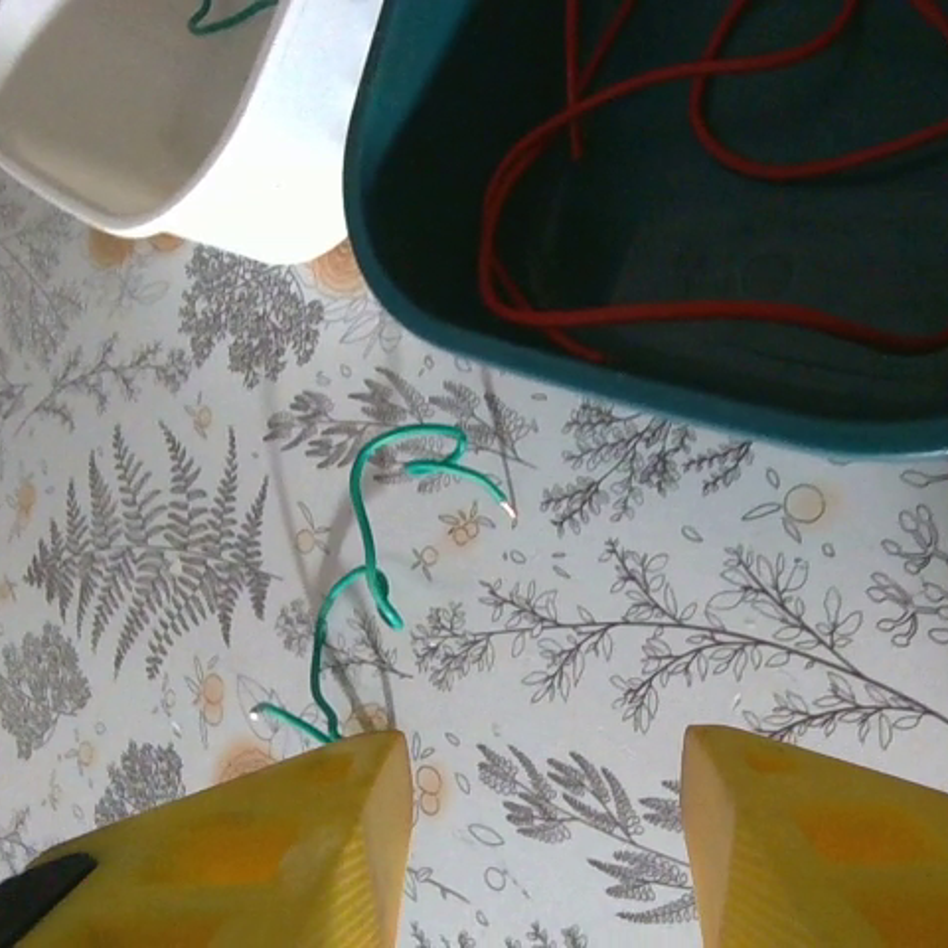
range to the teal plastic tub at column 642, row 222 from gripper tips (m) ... 0.15
